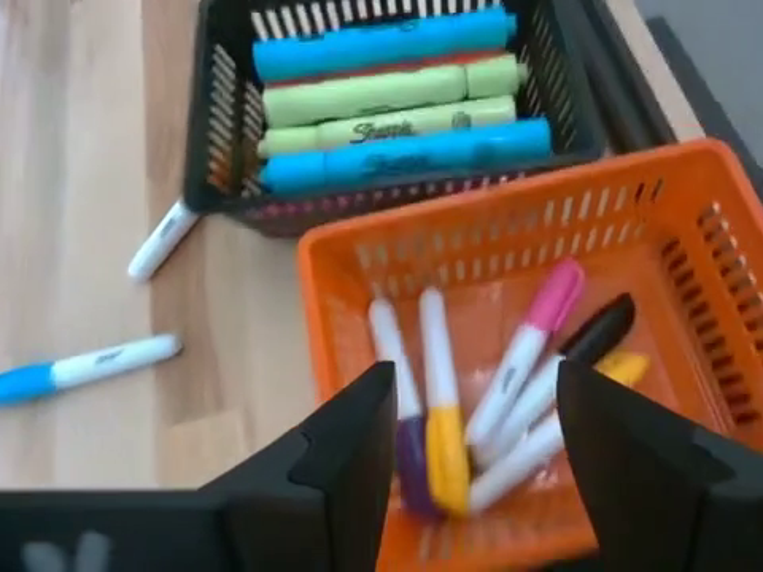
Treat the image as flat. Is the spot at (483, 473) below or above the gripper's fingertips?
The spot at (483, 473) appears below the gripper's fingertips in the image.
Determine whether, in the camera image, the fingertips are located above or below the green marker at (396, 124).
The fingertips appear below the green marker at (396, 124) in the camera image.
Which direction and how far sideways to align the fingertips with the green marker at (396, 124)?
Estimate: 25 mm left.
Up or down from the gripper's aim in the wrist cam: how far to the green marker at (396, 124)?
Target offset 42 mm up.
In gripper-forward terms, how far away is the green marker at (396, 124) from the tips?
Approximately 149 mm.
